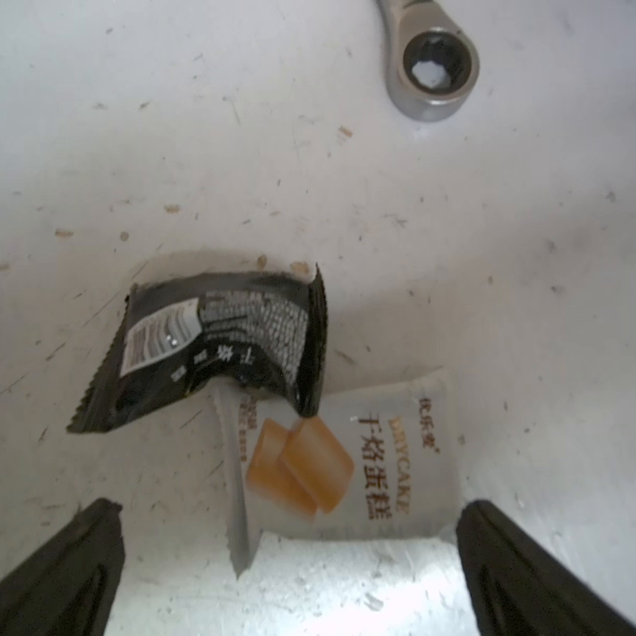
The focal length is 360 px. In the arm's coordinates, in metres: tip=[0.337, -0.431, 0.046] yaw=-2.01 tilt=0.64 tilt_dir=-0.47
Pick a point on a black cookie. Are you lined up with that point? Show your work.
Black cookie: pixel (209, 358)
Where the gripper would land if lowered vertically: (291, 500)
Error right in the picture ≈ -0.025 m
Error up in the picture ≈ 0.040 m
Picture right, in the arm's axes = (cos(yaw), sin(yaw)) = (cos(-2.01), sin(-2.01)) = (-0.425, -0.905)
Picture up, in the arm's axes = (-sin(yaw), cos(yaw)) = (0.905, -0.425)
Move = error right × picture right + error up × picture up = -0.025 × (-0.425, -0.905) + 0.040 × (0.905, -0.425) = (0.047, 0.006) m
Goal = tip + move = (0.337, -0.431) + (0.047, 0.006) = (0.384, -0.425) m
Length of the move = √(0.047² + 0.006²) = 0.047 m
Lined up (within 0.02 m)? 0.047 ≥ 0.02, so no
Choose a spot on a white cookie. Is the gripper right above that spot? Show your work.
White cookie: pixel (352, 467)
Where the gripper would land if lowered vertically: (291, 500)
Error right in the picture ≈ 0.019 m
Error up in the picture ≈ 0.008 m
Picture right, in the arm's axes = (cos(yaw), sin(yaw)) = (cos(-2.01), sin(-2.01)) = (-0.425, -0.905)
Picture up, in the arm's axes = (-sin(yaw), cos(yaw)) = (0.905, -0.425)
Move = error right × picture right + error up × picture up = 0.019 × (-0.425, -0.905) + 0.008 × (0.905, -0.425) = (-0.001, -0.021) m
Goal = tip + move = (0.337, -0.431) + (-0.001, -0.021) = (0.336, -0.452) m
Length of the move = √((-0.001)² + (-0.021)²) = 0.021 m
Lined up (within 0.02 m)? 0.021 ≥ 0.02, so no
